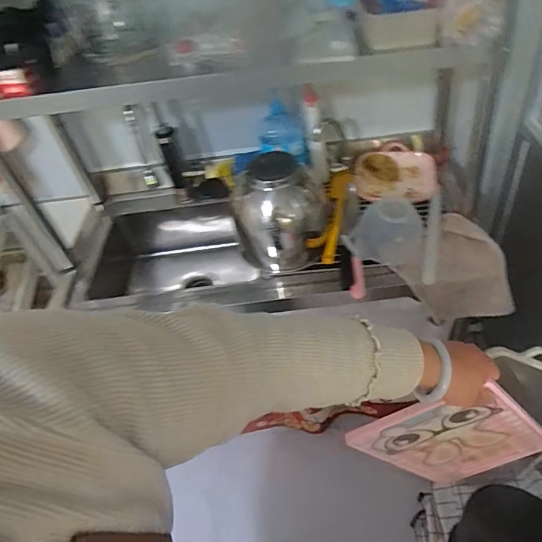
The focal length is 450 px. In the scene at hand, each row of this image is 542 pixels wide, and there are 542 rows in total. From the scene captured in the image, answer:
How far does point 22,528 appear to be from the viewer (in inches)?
9.81

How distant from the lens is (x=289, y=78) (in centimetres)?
78.4

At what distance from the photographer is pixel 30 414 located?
0.815 ft

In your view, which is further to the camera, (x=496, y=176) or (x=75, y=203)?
(x=75, y=203)

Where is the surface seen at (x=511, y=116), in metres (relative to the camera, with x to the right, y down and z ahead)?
(0.606, -0.389, 1.063)

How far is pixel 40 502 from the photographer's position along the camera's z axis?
0.26 metres

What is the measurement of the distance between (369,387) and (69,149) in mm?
1069

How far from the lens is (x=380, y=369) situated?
0.47 m

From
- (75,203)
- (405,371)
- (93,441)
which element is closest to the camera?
(93,441)

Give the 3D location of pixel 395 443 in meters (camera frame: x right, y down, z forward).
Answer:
(0.187, 0.255, 0.669)

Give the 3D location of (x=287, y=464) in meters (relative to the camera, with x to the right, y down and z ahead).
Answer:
(0.057, 0.591, 1.419)

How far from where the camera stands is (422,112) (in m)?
1.09

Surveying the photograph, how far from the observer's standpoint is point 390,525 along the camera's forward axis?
1269 mm

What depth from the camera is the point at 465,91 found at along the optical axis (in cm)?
100.8

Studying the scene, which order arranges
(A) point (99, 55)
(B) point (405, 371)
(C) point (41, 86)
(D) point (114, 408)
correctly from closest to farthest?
1. (D) point (114, 408)
2. (B) point (405, 371)
3. (C) point (41, 86)
4. (A) point (99, 55)

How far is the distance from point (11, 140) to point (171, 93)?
0.52m

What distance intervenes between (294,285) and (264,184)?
8.93 inches

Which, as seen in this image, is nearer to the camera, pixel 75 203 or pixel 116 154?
pixel 116 154

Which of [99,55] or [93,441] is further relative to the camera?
[99,55]

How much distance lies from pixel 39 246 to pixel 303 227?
874 mm

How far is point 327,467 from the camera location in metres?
1.40

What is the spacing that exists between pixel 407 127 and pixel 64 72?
0.80 metres

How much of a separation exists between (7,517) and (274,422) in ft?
4.04
